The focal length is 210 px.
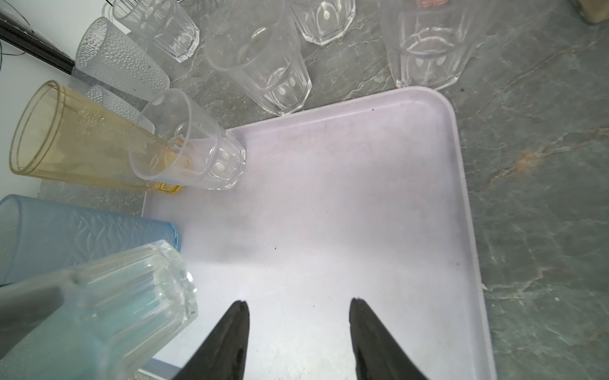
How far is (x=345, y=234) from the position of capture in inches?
7.81

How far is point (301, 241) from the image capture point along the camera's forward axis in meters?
0.214

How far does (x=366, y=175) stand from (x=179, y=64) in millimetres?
377

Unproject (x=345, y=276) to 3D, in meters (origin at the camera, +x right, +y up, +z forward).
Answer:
(0.043, -0.074, 0.191)

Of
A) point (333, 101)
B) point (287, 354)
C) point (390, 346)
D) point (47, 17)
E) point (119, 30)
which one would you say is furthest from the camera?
point (47, 17)

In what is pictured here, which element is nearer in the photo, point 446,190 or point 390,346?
point 390,346

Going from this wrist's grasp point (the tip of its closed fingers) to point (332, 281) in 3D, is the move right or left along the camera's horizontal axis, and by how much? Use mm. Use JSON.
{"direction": "right", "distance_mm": 33}

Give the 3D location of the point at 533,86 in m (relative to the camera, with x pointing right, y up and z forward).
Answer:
(0.184, 0.075, 0.166)

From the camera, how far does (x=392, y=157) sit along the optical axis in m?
0.195

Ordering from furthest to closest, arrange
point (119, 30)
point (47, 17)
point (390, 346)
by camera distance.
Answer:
point (47, 17) → point (119, 30) → point (390, 346)

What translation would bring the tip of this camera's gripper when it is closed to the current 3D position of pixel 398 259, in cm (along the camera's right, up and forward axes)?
(8.5, -0.5, 8.3)

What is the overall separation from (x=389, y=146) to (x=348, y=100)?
5.9 centimetres

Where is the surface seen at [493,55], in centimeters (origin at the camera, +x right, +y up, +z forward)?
(16.7, 10.6, 18.2)

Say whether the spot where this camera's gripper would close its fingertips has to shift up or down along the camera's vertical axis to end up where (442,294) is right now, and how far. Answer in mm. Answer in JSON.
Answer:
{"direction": "down", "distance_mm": 24}

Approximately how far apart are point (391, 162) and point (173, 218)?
28.2 cm

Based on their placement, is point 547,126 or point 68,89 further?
point 68,89

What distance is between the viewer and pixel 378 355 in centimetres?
6.3

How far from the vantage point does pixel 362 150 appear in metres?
0.208

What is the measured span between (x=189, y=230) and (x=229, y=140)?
0.422ft

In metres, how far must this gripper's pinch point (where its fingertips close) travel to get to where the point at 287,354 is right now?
0.139

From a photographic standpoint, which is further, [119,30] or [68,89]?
[119,30]

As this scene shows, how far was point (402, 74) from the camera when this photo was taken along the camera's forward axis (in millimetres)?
200

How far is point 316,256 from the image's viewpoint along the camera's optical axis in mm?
205

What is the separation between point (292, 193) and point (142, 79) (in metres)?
0.308

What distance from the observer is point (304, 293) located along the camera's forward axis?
0.665ft

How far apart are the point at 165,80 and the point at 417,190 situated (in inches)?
16.39

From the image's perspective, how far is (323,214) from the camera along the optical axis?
0.691ft
